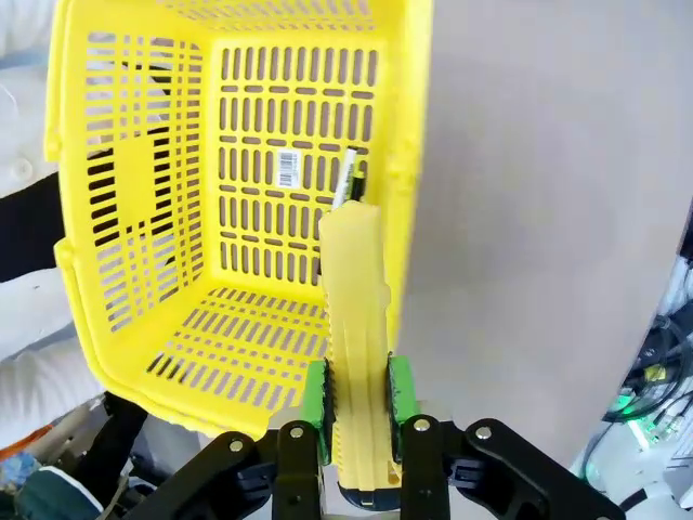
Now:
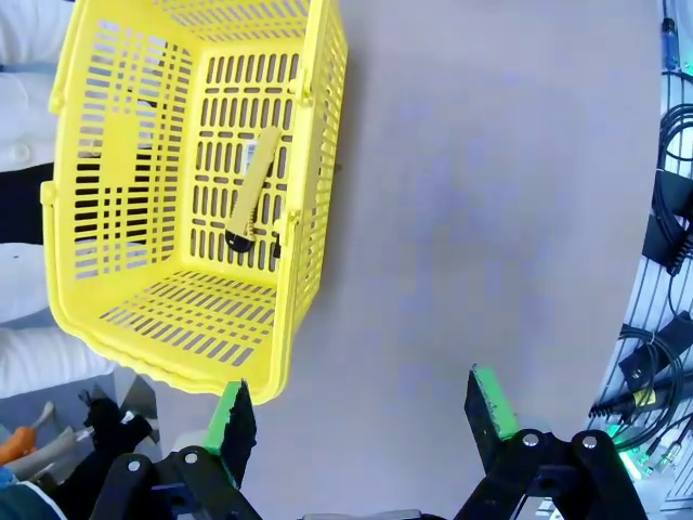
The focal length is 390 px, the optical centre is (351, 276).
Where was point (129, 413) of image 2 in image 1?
hidden
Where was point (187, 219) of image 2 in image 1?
[215, 231]
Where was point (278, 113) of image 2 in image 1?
[314, 117]
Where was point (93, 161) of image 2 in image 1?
[108, 203]
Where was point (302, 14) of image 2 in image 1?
[346, 13]
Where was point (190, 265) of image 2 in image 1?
[222, 280]
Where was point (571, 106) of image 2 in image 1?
[627, 123]
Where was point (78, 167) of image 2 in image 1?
[93, 215]
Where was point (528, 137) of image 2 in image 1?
[584, 153]
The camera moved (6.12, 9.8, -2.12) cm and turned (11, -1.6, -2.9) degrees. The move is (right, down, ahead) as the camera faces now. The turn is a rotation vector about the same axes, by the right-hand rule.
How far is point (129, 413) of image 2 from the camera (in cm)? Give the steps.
Same point in image 1: hidden, so can't triangulate
Depth ≈ 180.4 cm
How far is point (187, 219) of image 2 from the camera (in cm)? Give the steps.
Same point in image 1: (215, 231)
Lens distortion: too large to triangulate
Depth ≈ 46.7 cm
